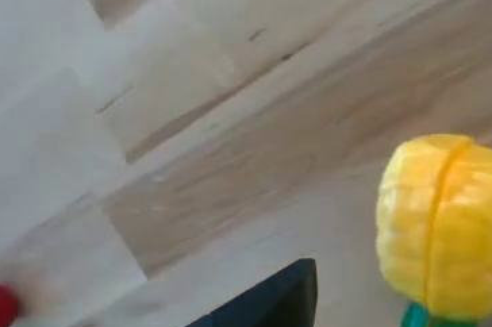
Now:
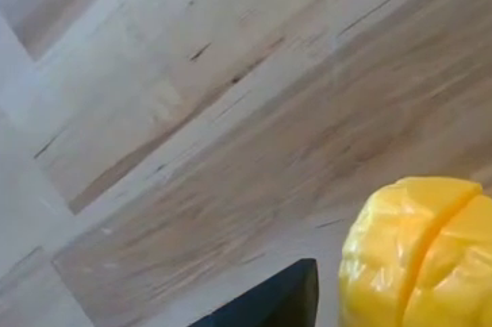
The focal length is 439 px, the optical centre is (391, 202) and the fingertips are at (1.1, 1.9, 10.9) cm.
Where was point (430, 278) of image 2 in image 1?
[450, 194]
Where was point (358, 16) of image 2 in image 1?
[392, 14]
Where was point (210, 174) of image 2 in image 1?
[256, 134]
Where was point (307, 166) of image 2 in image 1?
[338, 131]
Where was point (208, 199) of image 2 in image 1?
[253, 154]
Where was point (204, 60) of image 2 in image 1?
[260, 40]
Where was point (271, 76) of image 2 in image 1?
[316, 56]
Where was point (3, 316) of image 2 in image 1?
[49, 252]
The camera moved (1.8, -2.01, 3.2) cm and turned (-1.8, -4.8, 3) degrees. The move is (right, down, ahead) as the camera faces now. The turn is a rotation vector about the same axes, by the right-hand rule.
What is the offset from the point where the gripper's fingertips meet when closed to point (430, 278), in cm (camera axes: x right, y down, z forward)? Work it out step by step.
Match in image 1: (450, 194)
Lens distortion: small
Corrected for the turn = (450, 194) rotated by (1.8, 4.8, -3) degrees = (487, 176)
Disparity in y = 176 - 278 = -102 px
Pixels from centre = 176 - 202 = -26 px
Depth = (focal length * move down - pixels from centre * move ahead) / disparity = (439 * (-2.01) - (-26) * 3.2) / (-102) = (-882.39 - (-83.2)) / (-102) = -799.19 / (-102) = 7.8 cm
Right of the camera = (x - centre x) * depth / focal length = (430 - 391) * 7.8 / 439 = 0.7 cm
Down from the camera = (y - centre y) * depth / focal length = (278 - 202) * 7.8 / 439 = 1.4 cm
Offset = (right, down, depth) - fingertips = (0.7, 1.4, 7.8) - (1.1, 1.9, 10.9) = (-0.4, -0.5, -3.1) cm
Between the fingers? maybe
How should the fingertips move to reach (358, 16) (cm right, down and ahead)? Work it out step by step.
Match in image 1: (392, 14)
Lens distortion: small
Corrected for the turn = (392, 14) rotated by (1.8, 4.8, -3) degrees = (419, -4)
Disparity in x = 419 - 358 = 61 px
Pixels from centre = 419 - 391 = 28 px
Depth = (focal length * move right - pixels from centre * move ahead) / disparity = (439 * 1.8 - 28 * 3.2) / 61 = (790.2 - 89.6) / 61 = 700.6 / 61 = 11.5 cm
Right of the camera = (x - centre x) * depth / focal length = (358 - 391) * 11.5 / 439 = -0.9 cm
Down from the camera = (y - centre y) * depth / focal length = (16 - 202) * 11.5 / 439 = -4.9 cm
Offset = (right, down, depth) - fingertips = (-0.9, -4.9, 11.5) - (1.1, 1.9, 10.9) = (-2.0, -6.8, 0.6) cm
Between the fingers? no
